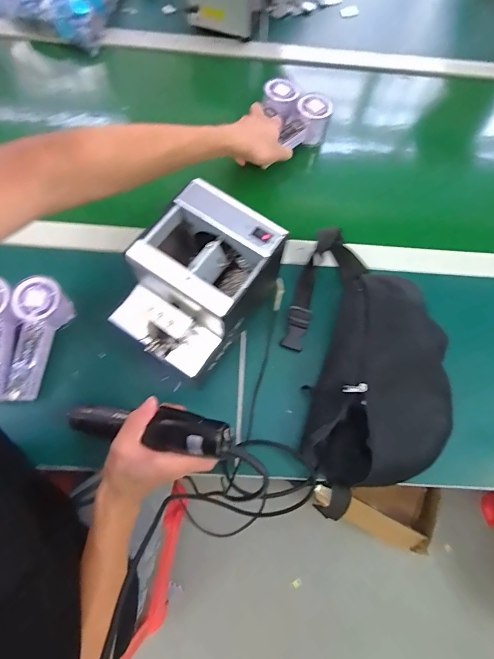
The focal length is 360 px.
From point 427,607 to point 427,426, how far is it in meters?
1.116

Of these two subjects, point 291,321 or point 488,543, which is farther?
point 488,543

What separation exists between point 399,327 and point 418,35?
1.012 meters

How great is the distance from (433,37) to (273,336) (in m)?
1.061

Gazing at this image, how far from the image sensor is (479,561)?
1201 mm

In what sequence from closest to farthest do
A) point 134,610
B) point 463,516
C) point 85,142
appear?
point 85,142 → point 134,610 → point 463,516

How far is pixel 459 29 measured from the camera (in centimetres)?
95.6

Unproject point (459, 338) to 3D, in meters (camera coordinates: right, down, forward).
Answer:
(0.392, 0.017, 0.659)

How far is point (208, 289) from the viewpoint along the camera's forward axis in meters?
0.358

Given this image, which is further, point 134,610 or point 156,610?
point 156,610

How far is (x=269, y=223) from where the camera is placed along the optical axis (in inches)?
15.10

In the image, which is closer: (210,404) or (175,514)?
(210,404)

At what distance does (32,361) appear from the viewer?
442 millimetres

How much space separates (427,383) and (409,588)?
1143mm

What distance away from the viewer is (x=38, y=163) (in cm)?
32.1

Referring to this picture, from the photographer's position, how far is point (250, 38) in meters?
0.720

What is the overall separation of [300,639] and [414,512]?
65.9 cm

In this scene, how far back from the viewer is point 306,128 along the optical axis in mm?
594

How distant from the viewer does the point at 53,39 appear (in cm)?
70.5

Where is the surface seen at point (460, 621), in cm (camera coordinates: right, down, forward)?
(66.4, 90.7, 111.2)

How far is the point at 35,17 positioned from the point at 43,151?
0.592 m

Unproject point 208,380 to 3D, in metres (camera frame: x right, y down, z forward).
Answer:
(-0.051, 0.068, 0.479)

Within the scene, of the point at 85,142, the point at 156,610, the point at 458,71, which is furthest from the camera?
the point at 156,610
